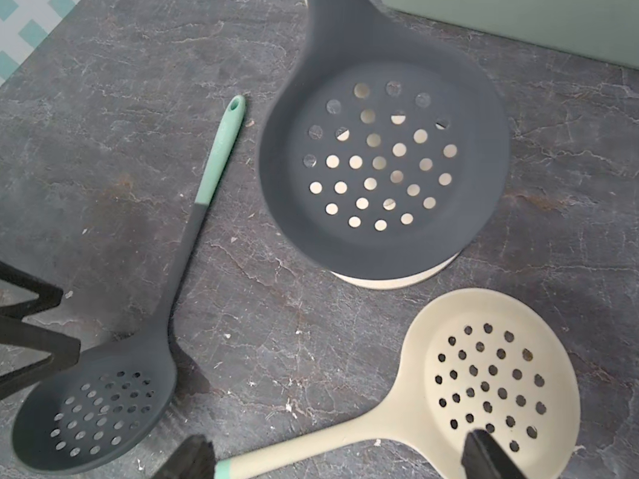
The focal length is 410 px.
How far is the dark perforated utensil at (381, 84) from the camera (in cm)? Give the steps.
True size ≈ 8.6 cm
Edge pixels: (288, 81), (494, 89)
Size in pixels = √((494 − 288)² + (89 − 81)²) = 206 px
Depth = focal length × true size ÷ size in pixels = 410 × 8.6 ÷ 206 = 17.1 cm
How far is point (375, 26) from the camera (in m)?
0.160
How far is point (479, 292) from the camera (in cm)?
23.8
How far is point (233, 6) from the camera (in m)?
0.469
